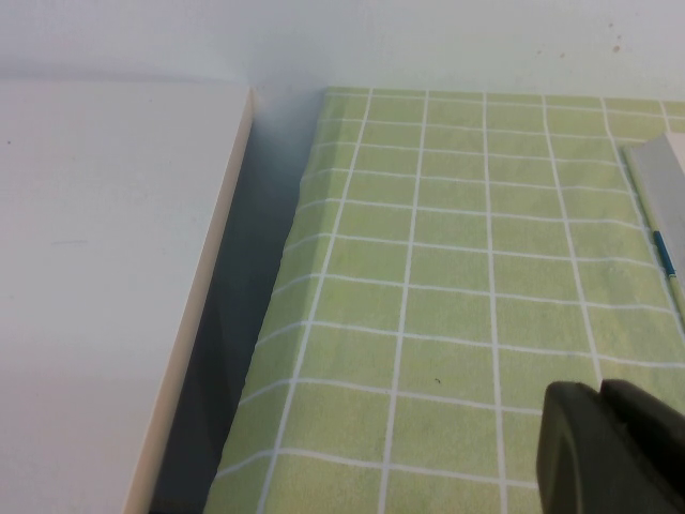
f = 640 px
(1) How far away from the viewer does pixel (386, 281) sit? Reply in plain English.
Solution: About 35.1 centimeters.
(2) I want to know how far pixel (379, 493) is from the camera. Reply in plain English.
Solution: Its depth is about 25.4 centimeters.
(3) What's the distance from my viewpoint to pixel (45, 134)? Reply in plain English.
Solution: 47.6 centimeters from the camera.
(4) From where this photo was taken, how far away is pixel (485, 155)? Reply in plain English.
Solution: It's 45.3 centimeters away.
(5) Quick one: depth of pixel (411, 241)? Reply in plain English.
Solution: Depth: 37.8 centimeters.
